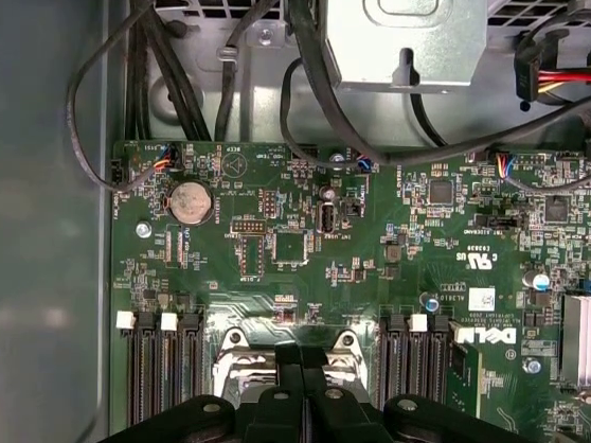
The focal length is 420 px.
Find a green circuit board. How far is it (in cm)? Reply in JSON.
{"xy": [306, 253], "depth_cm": 20.7}
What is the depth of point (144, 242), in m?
0.21
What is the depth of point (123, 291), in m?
0.21
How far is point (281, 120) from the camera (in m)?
0.21
